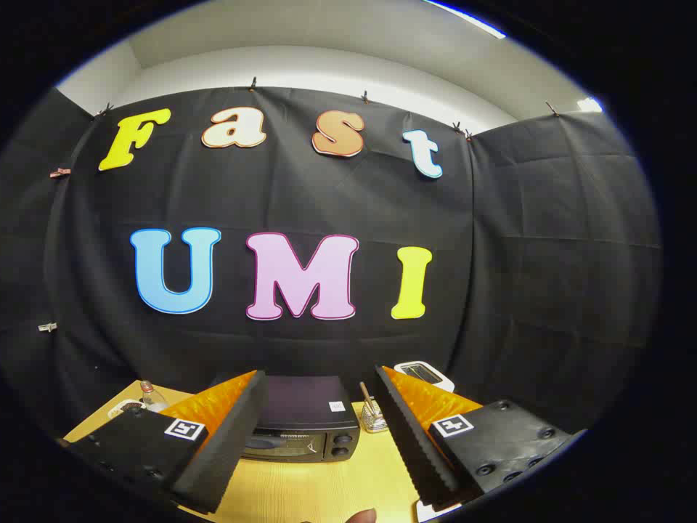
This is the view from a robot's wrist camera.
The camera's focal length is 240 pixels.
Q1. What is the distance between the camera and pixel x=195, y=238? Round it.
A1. Pixel x=195, y=238 sits about 66 cm away.

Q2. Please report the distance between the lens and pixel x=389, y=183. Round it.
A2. The camera is 88 cm from pixel x=389, y=183.

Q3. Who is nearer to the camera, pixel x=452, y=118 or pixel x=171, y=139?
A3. Should be pixel x=171, y=139.

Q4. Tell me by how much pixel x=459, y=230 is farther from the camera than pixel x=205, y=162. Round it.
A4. Something like 30 cm.

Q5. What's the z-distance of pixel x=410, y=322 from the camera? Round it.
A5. Depth: 86 cm.

